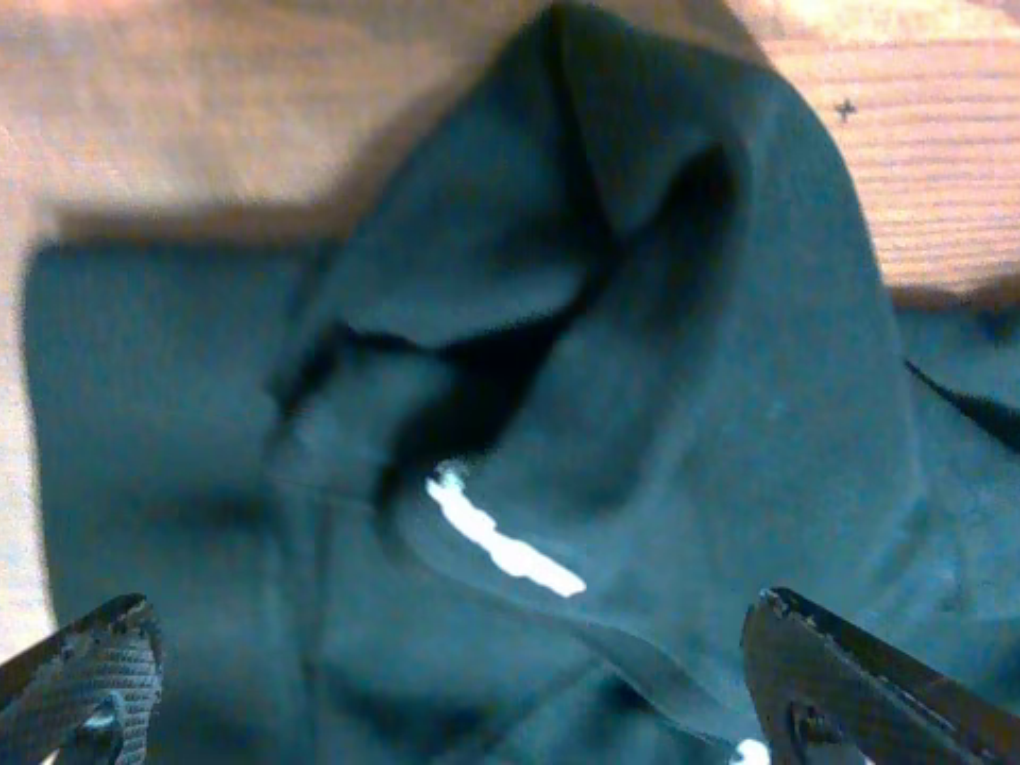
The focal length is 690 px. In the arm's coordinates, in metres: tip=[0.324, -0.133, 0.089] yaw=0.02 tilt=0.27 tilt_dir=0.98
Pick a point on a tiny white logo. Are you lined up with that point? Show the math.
Tiny white logo: pixel (519, 559)
Where the gripper would land: (402, 441)
Gap right in the picture ≈ 0.025 m
Gap up in the picture ≈ -0.022 m
Picture right, in the arm's axes = (cos(yaw), sin(yaw)) = (cos(0.02), sin(0.02)) = (1.000, 0.020)
Picture up, in the arm's axes = (-sin(yaw), cos(yaw)) = (-0.020, 1.000)
Move = gap right × picture right + gap up × picture up = 0.025 × (1.000, 0.020) + (-0.022) × (-0.020, 1.000) = (0.025, -0.021) m
Goal = tip + move = (0.324, -0.133) + (0.025, -0.021) = (0.349, -0.154) m
Distance to move = √(0.025² + (-0.021)²) = 0.033 m
Lined up (within 0.02 m)? 0.033 ≥ 0.02, so no
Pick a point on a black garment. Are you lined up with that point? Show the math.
Black garment: pixel (593, 319)
Where the gripper would land: (402, 441)
Gap right in the picture ≈ 0.044 m
Gap up in the picture ≈ 0.032 m
Picture right, in the arm's axes = (cos(yaw), sin(yaw)) = (cos(0.02), sin(0.02)) = (1.000, 0.020)
Picture up, in the arm's axes = (-sin(yaw), cos(yaw)) = (-0.020, 1.000)
Move = gap right × picture right + gap up × picture up = 0.044 × (1.000, 0.020) + 0.032 × (-0.020, 1.000) = (0.043, 0.033) m
Goal = tip + move = (0.324, -0.133) + (0.043, 0.033) = (0.367, -0.100) m
Distance to move = √(0.043² + 0.033²) = 0.054 m
Lined up (within 0.02 m)? 0.054 ≥ 0.02, so no
